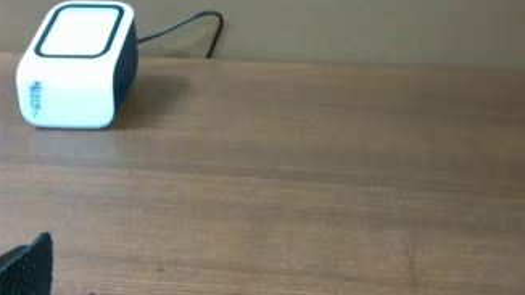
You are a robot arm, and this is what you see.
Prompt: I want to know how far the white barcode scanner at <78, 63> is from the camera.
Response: 18.7 in

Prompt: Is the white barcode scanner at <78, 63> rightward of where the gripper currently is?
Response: no

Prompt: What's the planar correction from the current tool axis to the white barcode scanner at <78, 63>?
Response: left: 8.1 in and down: 4.4 in

